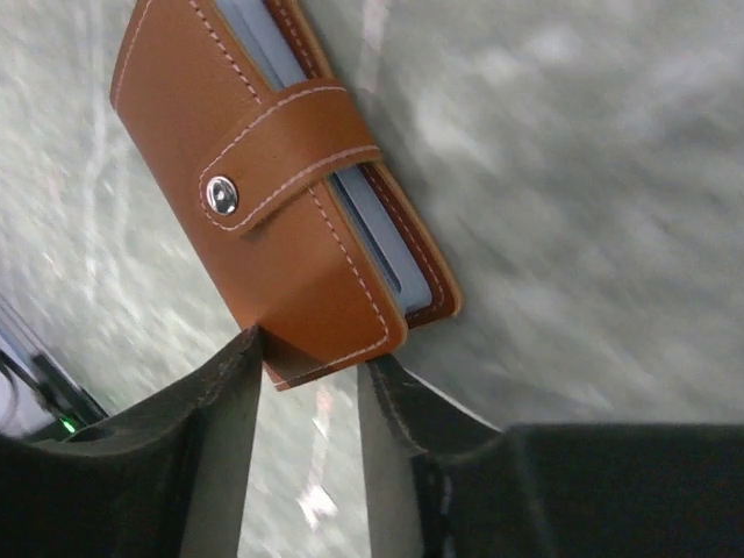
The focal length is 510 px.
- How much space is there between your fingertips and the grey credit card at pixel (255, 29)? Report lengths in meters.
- 0.084 meters
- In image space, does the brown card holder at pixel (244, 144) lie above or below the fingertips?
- Above
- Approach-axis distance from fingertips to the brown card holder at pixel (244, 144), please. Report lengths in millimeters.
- 17 millimeters
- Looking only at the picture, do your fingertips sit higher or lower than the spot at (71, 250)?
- Lower
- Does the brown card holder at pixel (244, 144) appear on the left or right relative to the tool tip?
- Left
